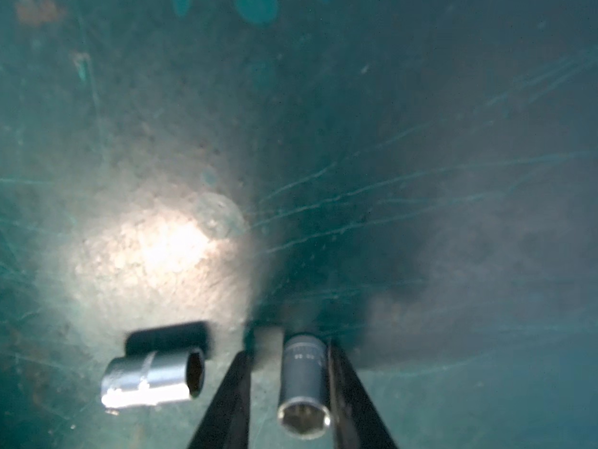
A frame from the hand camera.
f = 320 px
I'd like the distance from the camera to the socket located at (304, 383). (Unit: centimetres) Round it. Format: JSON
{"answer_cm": 8}

